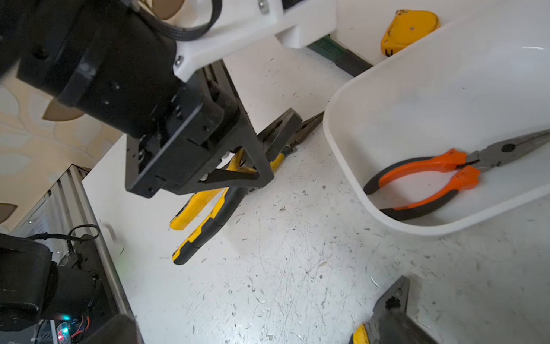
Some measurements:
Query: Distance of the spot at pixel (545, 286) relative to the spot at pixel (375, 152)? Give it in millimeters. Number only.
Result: 164
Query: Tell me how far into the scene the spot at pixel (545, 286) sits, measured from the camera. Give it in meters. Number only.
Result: 0.20
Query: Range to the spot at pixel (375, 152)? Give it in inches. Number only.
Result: 12
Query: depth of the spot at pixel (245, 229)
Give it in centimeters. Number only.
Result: 31
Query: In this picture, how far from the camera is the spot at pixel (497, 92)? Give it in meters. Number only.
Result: 0.28
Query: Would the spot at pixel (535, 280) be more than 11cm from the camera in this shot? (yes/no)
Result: yes
